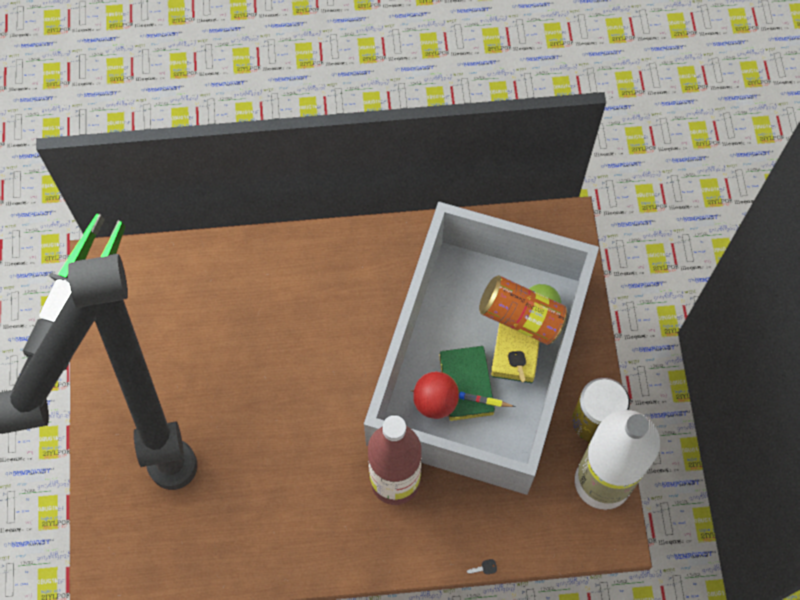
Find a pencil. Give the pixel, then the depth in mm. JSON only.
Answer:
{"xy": [484, 400], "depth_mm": 1991}

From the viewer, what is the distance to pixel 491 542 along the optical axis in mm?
1953

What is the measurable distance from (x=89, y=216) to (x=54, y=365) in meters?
0.624

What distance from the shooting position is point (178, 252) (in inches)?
83.87

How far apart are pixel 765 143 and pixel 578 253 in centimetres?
125.4

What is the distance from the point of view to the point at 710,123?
3096 mm

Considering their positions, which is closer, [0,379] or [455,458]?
[455,458]

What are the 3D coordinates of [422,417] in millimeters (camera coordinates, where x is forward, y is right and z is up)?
(2022, 35, -184)

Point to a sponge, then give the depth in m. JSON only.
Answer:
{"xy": [468, 380], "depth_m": 2.018}

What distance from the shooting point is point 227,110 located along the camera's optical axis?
3.111 metres

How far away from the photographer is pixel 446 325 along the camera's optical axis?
2.079 m

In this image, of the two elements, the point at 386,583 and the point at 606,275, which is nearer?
the point at 386,583

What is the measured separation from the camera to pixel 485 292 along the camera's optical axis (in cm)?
197.6

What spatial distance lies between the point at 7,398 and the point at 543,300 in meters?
0.788

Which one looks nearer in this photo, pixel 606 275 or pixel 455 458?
pixel 455 458

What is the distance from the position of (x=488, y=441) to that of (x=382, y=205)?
0.514 meters

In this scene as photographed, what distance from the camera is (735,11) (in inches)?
126.50

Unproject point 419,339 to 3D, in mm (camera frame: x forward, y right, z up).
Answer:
(2070, 31, -63)

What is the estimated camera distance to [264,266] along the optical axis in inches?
83.50
